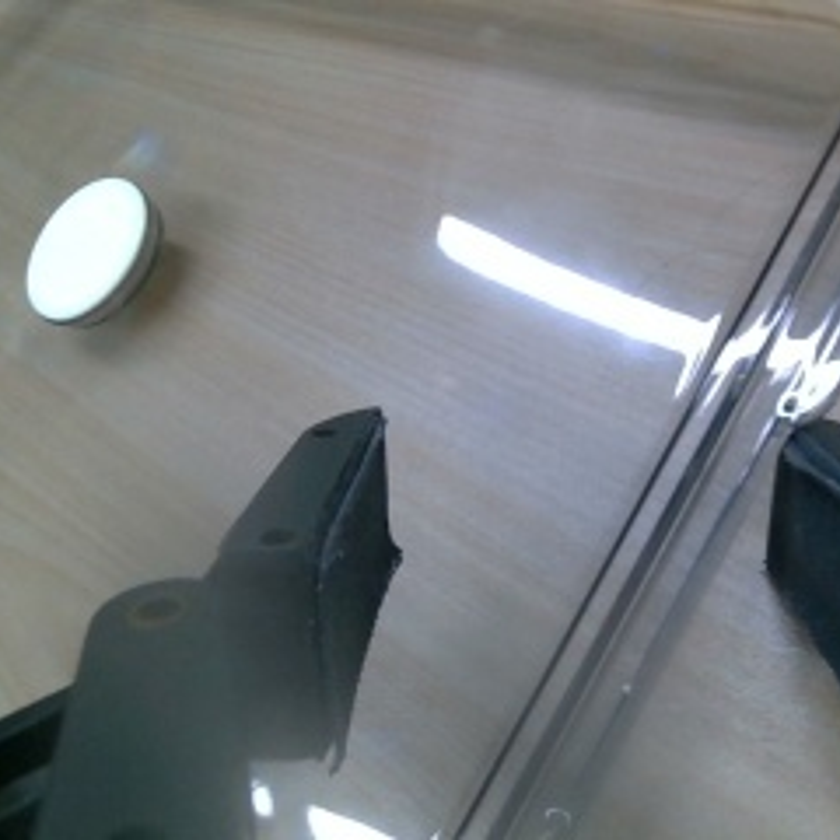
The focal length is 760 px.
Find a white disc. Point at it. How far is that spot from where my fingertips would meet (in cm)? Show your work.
Where the fingertips would meet: pixel (573, 463), depth ≈ 11.2 cm
White disc: pixel (96, 250), depth ≈ 17.2 cm
Ahead = object depth - fingertip depth = 17.2 - 11.2 = 6.0 cm
Right of the fingertips ≈ -10.3 cm
Down from the fingertips ≈ -4.5 cm
Distance = √(ahead² + right² + down²) = √(6.0² + (-10.3)² + (-4.5)²) = 12.7 cm
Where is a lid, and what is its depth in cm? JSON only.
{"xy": [544, 218], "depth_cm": 14.7}
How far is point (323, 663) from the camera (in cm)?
7.1
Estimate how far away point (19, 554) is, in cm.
15.7
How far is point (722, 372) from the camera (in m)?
0.122
